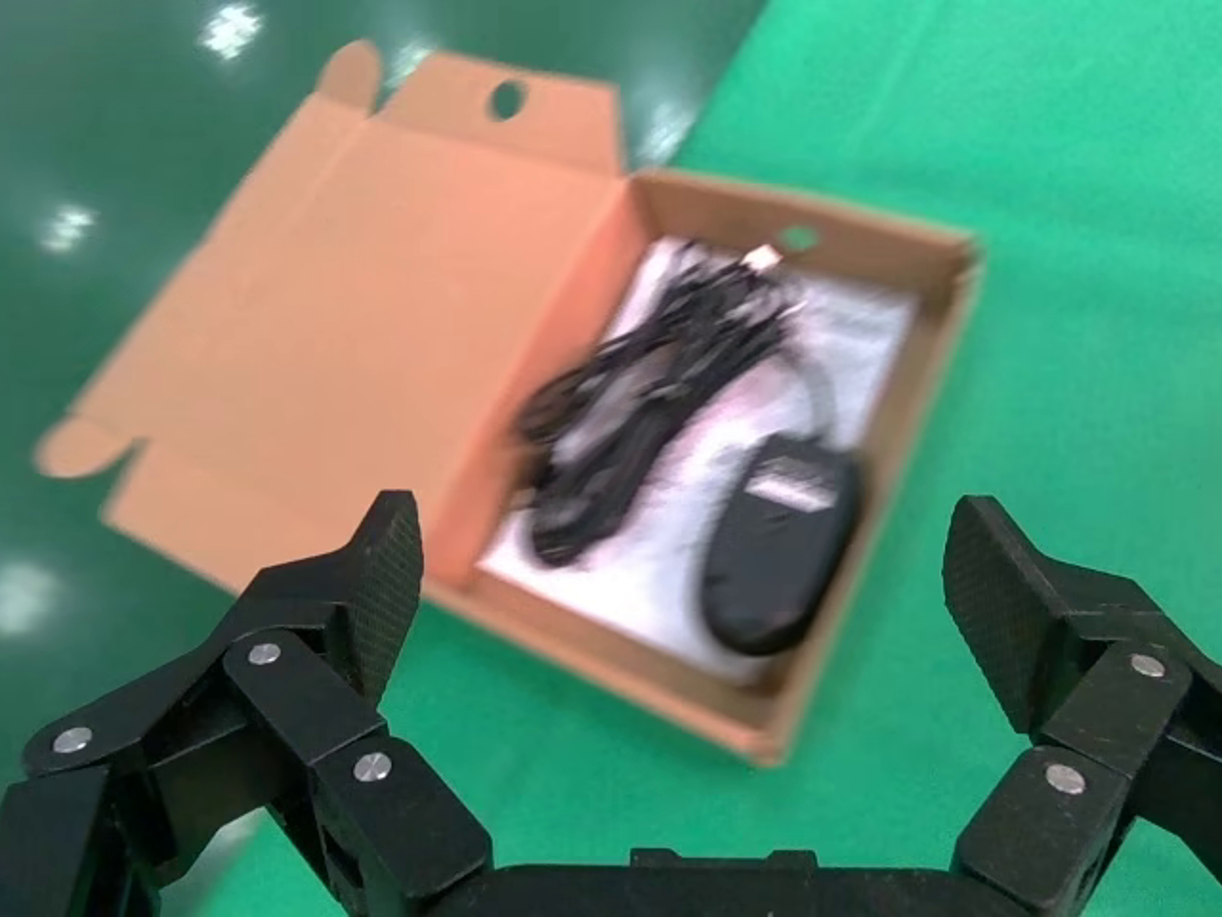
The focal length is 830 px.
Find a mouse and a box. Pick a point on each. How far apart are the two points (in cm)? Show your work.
Mouse: pixel (789, 514), depth ≈ 34.8 cm
Box: pixel (401, 277), depth ≈ 47.9 cm
Difference in the image plane ≈ 23.8 cm
Depth difference = 47.9 - 34.8 = 13.1 cm
Total distance = sqrt(difference in the image plane^2 + depth difference^2) = sqrt(23.8^2 + 13.1^2) = 27.2 cm
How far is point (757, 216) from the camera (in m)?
0.414
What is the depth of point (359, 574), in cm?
12.6
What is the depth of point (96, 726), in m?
0.094
